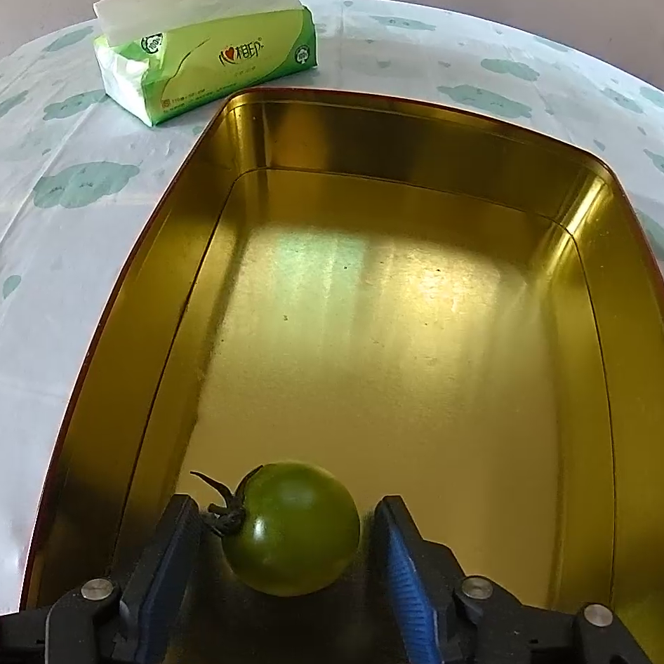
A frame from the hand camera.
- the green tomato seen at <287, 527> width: 3.6 cm.
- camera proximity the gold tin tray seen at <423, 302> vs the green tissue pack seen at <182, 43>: The gold tin tray.
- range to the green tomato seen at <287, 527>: 10.1 cm.
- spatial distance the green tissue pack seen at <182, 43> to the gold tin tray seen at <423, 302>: 21.0 cm.
